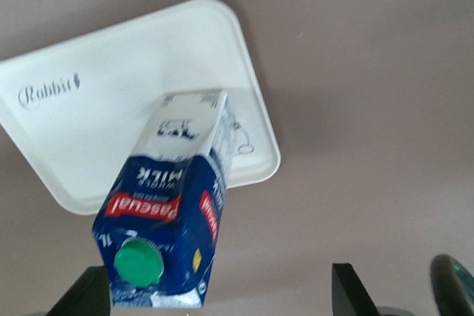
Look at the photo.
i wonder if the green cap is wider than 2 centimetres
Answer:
Yes.
